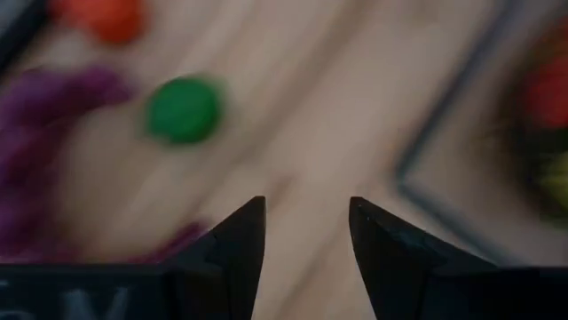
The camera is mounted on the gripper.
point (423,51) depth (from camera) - 37 centimeters.
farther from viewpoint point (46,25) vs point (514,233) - Point (514,233).
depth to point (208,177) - 32 centimeters.
